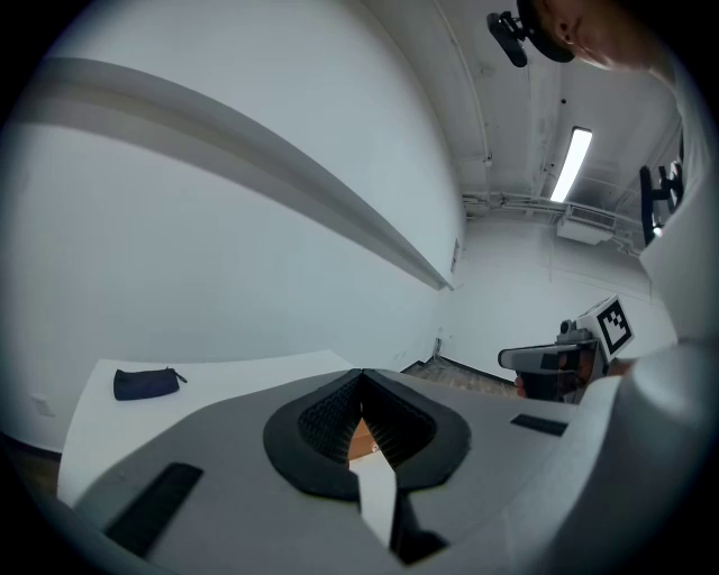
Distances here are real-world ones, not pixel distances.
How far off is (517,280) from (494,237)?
0.938 m

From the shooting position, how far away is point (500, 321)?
2.555 meters

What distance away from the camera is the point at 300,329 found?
2.694 ft

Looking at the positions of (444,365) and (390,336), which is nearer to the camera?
(390,336)

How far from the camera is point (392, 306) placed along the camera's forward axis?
1.525 meters

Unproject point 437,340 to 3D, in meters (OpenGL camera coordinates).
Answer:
(1.499, -1.028, -3.053)

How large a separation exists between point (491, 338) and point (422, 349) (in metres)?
1.366

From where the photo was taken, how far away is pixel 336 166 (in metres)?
0.596

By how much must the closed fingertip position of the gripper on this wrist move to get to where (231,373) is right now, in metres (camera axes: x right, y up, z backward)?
(-0.366, -0.185, -0.267)

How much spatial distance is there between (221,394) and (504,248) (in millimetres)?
4017

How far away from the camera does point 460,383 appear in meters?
2.156

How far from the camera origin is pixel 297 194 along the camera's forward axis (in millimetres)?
658

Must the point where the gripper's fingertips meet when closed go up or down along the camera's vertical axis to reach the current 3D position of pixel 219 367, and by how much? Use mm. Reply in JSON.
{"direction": "down", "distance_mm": 174}

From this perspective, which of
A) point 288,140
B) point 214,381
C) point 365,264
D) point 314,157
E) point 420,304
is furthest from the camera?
point 420,304

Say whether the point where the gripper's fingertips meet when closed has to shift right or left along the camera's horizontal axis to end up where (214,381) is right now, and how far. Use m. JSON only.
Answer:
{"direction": "left", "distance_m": 0.378}

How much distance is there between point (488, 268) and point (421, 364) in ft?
7.193

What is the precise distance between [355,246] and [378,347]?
0.946 metres

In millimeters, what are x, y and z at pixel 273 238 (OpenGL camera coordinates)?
(-351, 200, -628)

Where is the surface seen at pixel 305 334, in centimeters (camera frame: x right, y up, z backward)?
(-28.9, -24.1, -84.6)

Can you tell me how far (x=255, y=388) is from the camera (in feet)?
1.194

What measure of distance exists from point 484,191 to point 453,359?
3083 mm

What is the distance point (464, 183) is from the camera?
7.210 ft

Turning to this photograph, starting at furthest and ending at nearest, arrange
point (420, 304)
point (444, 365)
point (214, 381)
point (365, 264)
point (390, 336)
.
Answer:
point (444, 365), point (420, 304), point (390, 336), point (365, 264), point (214, 381)

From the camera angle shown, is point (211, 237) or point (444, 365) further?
point (444, 365)

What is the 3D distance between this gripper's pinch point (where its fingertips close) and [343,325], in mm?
976

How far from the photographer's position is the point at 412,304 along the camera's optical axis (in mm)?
1901

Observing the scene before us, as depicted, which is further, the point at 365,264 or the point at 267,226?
the point at 365,264
